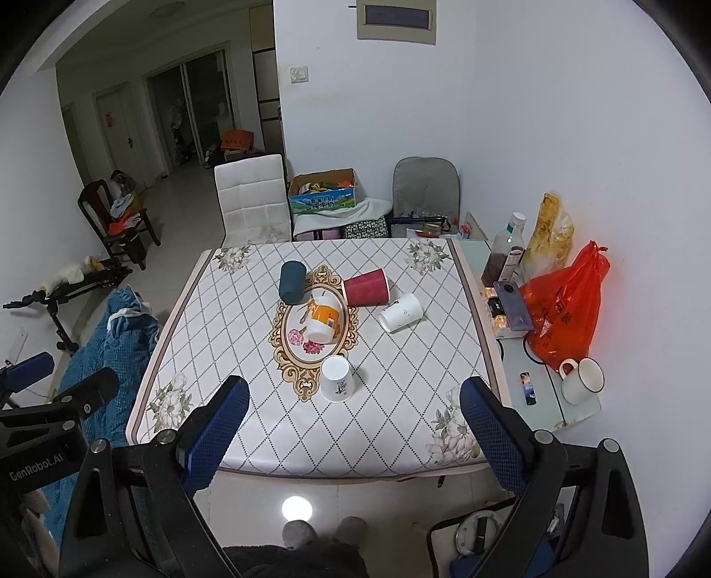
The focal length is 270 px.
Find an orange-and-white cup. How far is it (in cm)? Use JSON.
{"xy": [323, 319], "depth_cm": 59.9}
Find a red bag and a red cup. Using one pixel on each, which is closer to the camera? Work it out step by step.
Red bag: pixel (565, 307), depth ≈ 49.1 cm
Red cup: pixel (367, 287), depth ≈ 66.0 cm
Depths: 49.1 < 66.0
Closer to the camera: red bag
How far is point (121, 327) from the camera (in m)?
0.855
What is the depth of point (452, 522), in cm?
56.2
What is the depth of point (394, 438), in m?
0.479
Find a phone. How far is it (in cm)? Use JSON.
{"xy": [513, 305], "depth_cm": 60.9}
